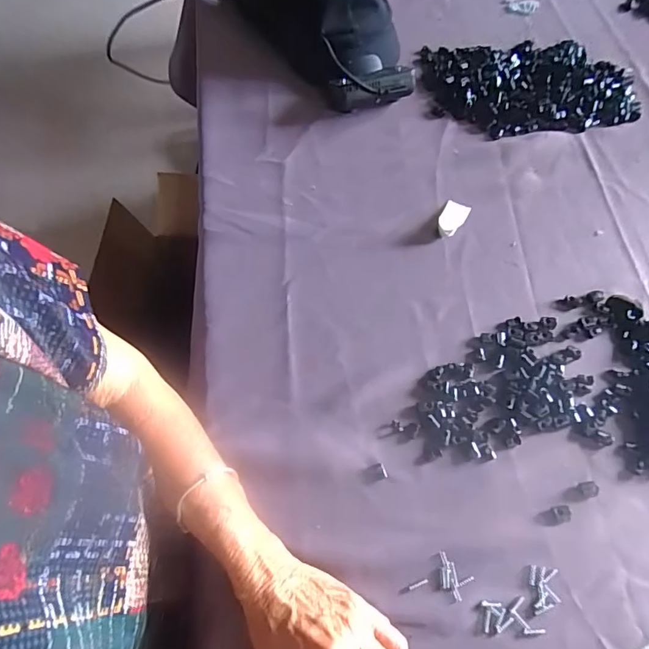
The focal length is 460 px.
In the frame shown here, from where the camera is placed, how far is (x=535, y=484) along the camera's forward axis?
395 mm

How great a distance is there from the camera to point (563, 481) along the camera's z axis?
1.302 ft

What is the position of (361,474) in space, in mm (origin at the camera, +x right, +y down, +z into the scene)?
(32, 132, 395)

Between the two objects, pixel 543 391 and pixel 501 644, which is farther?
pixel 543 391

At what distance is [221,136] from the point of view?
55.6 cm

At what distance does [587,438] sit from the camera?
412 mm

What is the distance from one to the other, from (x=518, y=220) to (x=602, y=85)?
23.7 centimetres

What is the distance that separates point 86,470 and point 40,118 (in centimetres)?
202.8

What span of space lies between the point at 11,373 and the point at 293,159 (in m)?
0.398

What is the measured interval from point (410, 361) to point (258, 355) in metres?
0.146

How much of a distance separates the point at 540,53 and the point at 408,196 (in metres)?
0.288

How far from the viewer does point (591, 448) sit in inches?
16.09

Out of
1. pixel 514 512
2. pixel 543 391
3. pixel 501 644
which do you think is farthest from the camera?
pixel 543 391

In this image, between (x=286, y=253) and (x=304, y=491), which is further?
(x=286, y=253)

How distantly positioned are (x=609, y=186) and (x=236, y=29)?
1.845ft

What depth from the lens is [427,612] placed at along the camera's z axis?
1.148 ft

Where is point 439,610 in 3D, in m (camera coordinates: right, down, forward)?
(0.090, 0.224, 0.351)

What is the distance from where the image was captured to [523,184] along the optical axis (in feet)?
1.764

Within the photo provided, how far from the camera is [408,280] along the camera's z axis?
0.481 meters

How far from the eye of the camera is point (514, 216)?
1.699 feet

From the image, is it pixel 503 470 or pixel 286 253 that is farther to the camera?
pixel 286 253

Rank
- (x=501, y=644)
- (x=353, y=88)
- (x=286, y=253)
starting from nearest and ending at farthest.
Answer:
(x=501, y=644), (x=286, y=253), (x=353, y=88)

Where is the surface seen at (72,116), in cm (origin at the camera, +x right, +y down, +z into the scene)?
(-95.8, -78.8, 176.9)
